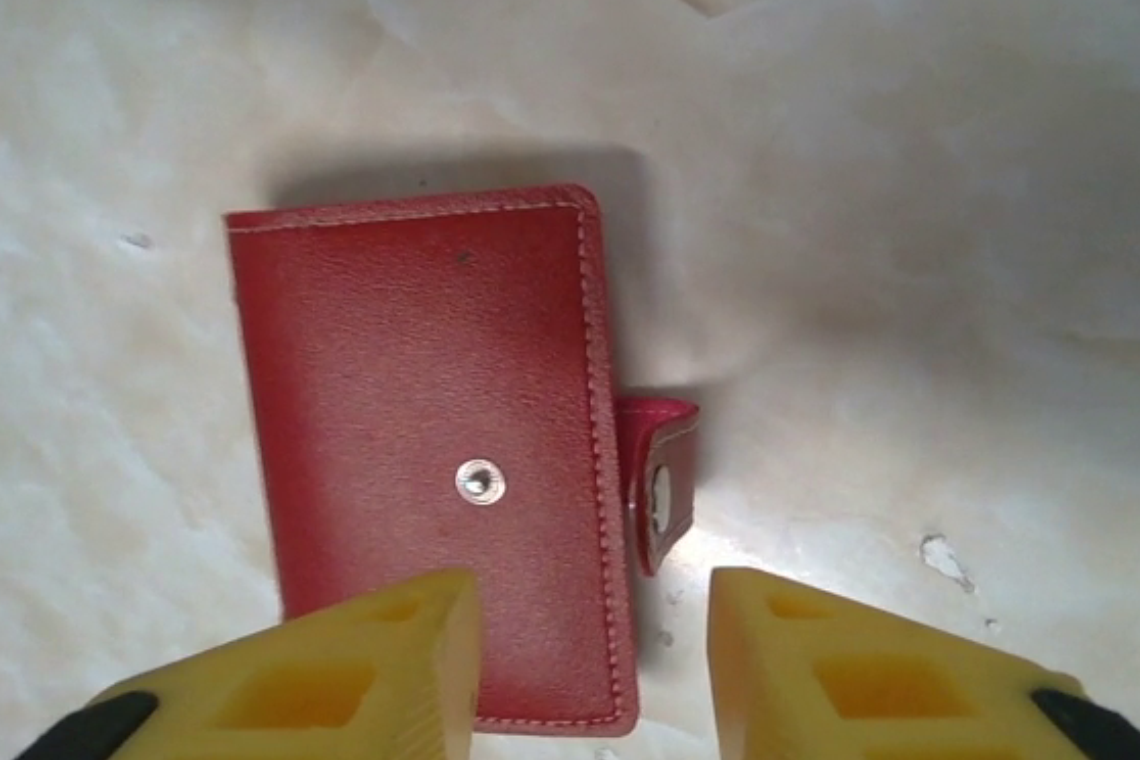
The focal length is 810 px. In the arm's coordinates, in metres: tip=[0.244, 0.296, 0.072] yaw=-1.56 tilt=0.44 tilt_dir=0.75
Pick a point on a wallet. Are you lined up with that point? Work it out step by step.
Wallet: at (440, 417)
Where the gripper would land: (677, 467)
Gap right in the picture ≈ -0.043 m
Gap up in the picture ≈ 0.007 m
Picture right, in the arm's axes = (cos(yaw), sin(yaw)) = (cos(-1.56), sin(-1.56)) = (0.011, -1.000)
Picture up, in the arm's axes = (-sin(yaw), cos(yaw)) = (1.000, 0.011)
Move = gap right · picture right + gap up · picture up = -0.043 · (0.011, -1.000) + 0.007 · (1.000, 0.011) = (0.007, 0.043) m
Target = tip + move = (0.244, 0.296) + (0.007, 0.043) = (0.251, 0.339) m
Length of the move = √(0.007² + 0.043²) = 0.044 m
Lined up (within 0.02 m)? 0.044 ≥ 0.02, so no
